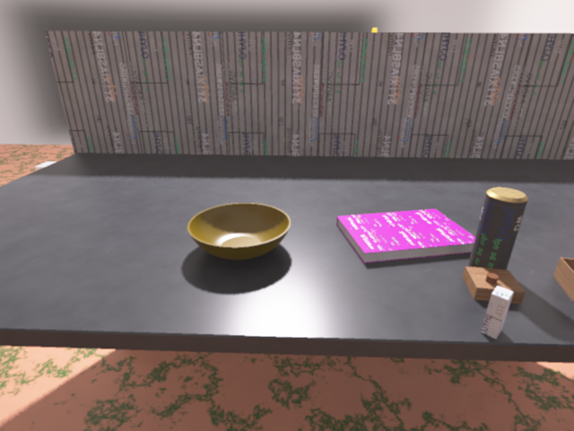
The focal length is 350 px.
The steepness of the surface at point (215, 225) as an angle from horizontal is 47 deg.
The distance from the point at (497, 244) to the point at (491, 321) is 0.142 meters.
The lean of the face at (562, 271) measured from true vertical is 0 deg.
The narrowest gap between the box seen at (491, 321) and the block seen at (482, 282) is 0.050 meters.
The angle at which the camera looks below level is 24 deg.
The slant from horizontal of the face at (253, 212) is 60 deg.
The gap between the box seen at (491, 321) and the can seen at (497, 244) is 0.112 meters.
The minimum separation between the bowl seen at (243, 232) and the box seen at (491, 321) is 0.299 meters.
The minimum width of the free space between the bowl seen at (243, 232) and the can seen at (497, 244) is 0.295 meters.
